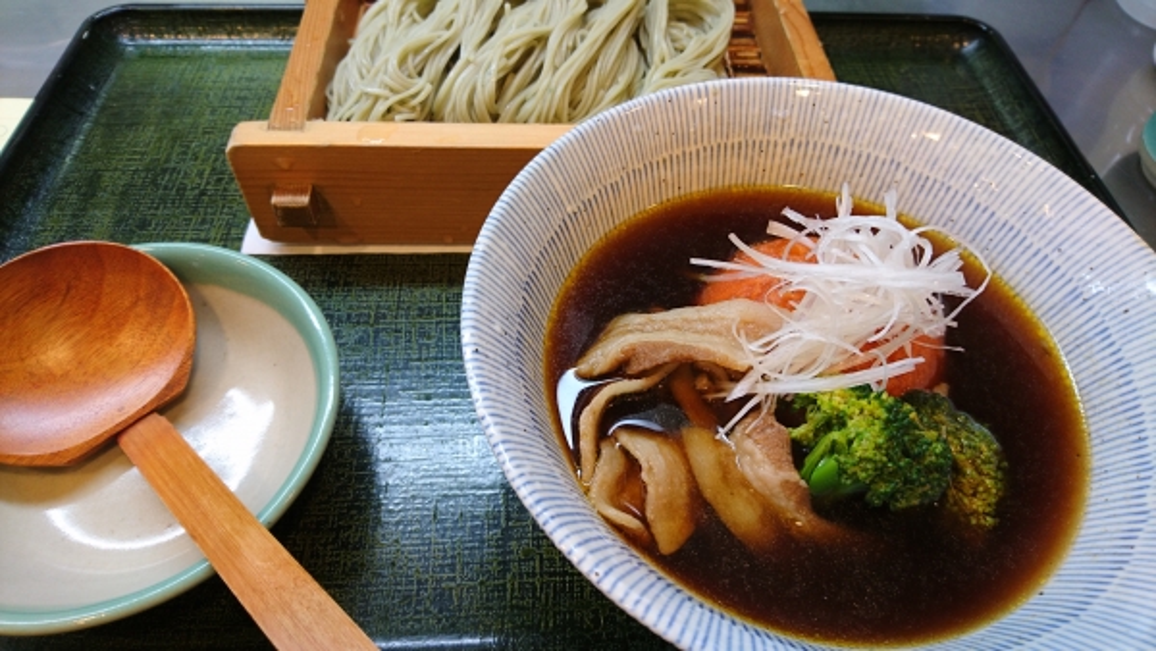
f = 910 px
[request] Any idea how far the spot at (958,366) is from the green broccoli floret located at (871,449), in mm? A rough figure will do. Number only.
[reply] 65
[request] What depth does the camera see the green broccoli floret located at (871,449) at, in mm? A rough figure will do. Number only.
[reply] 228
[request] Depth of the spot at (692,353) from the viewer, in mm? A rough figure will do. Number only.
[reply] 259
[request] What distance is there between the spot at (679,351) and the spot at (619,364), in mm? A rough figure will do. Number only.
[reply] 18
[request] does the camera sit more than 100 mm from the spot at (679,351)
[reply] Yes.
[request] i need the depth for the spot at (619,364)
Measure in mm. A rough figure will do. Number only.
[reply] 262
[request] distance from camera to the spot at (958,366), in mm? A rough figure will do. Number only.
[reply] 275
